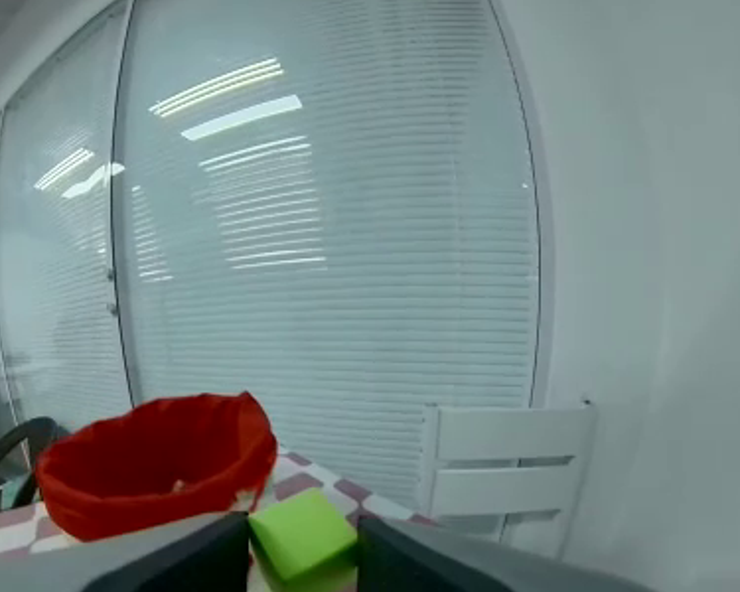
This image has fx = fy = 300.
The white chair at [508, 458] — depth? 0.522 m.
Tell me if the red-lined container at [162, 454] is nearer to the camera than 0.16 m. No.
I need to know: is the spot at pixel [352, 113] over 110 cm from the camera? No.
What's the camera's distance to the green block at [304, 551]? 0.073 m.
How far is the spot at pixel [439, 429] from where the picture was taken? 0.523 m.
